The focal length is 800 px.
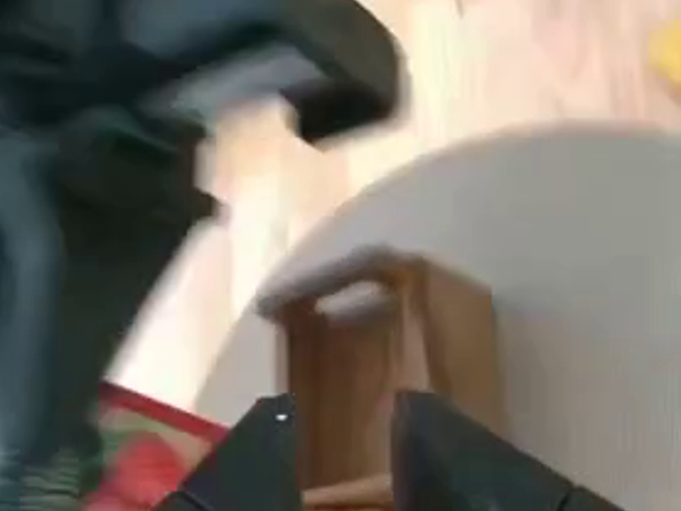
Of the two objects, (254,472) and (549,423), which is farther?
(549,423)

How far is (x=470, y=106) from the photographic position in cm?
37.6

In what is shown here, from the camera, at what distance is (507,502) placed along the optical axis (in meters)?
0.07

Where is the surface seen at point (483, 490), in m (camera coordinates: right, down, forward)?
(0.013, 0.022, 0.075)

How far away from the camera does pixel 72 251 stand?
181 mm

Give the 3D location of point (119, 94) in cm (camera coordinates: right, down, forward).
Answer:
(-5.1, -3.7, 18.0)

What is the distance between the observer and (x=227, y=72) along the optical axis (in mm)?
170

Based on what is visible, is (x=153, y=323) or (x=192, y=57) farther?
(x=153, y=323)

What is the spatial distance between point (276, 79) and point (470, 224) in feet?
0.63

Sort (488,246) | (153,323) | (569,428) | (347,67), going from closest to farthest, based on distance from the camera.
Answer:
(347,67) < (569,428) < (488,246) < (153,323)

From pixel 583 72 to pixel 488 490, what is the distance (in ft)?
0.96

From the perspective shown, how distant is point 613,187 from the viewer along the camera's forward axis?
1.015 ft

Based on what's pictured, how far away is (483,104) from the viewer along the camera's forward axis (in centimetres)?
37.0

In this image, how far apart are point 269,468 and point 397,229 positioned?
1.005ft

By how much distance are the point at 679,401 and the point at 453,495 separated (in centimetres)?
21.3

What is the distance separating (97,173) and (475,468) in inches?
5.19

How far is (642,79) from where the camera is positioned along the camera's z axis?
317 mm

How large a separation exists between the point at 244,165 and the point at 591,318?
0.26 metres

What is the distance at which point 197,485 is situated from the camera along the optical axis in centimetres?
7.5

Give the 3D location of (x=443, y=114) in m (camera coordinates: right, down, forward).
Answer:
(0.047, -0.067, 0.386)

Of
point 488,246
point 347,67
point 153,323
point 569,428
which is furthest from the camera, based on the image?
point 153,323

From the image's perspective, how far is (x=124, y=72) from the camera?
176mm

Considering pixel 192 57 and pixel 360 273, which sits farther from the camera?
pixel 360 273
